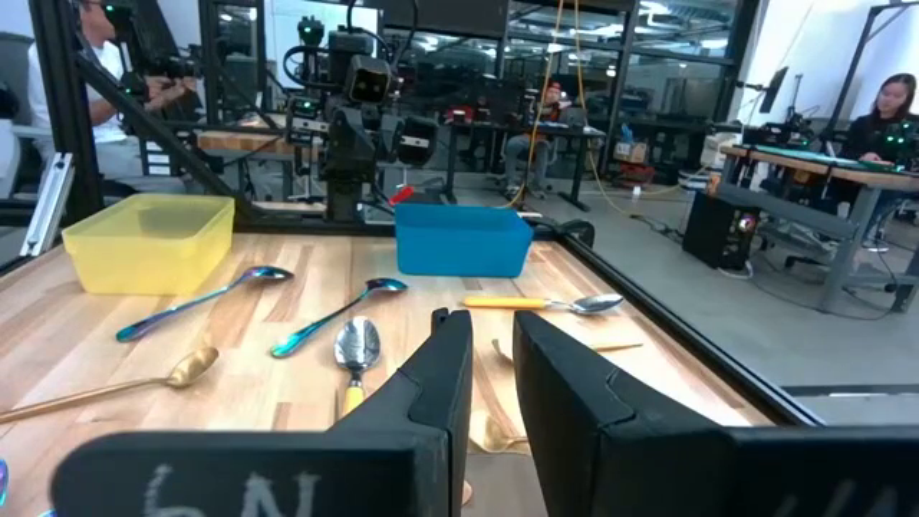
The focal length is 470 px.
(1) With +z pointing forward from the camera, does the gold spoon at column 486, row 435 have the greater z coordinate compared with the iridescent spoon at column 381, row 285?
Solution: no
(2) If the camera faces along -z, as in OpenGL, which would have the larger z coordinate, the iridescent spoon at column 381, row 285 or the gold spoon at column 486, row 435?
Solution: the gold spoon
